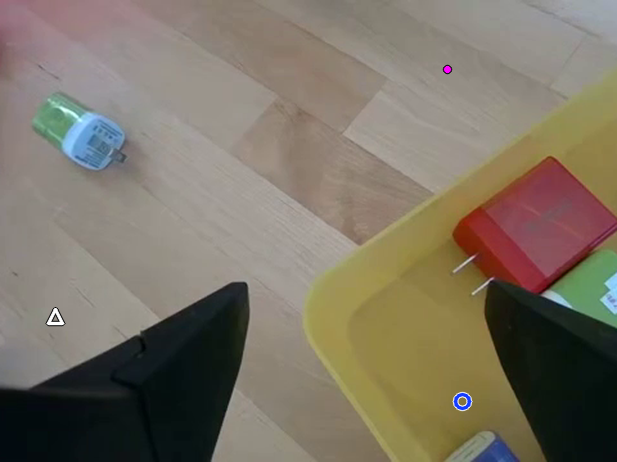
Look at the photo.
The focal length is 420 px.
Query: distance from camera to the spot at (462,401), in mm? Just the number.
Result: 187
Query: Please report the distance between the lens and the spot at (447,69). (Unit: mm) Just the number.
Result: 243
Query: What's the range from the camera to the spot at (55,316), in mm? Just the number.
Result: 230
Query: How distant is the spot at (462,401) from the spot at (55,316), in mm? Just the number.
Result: 212
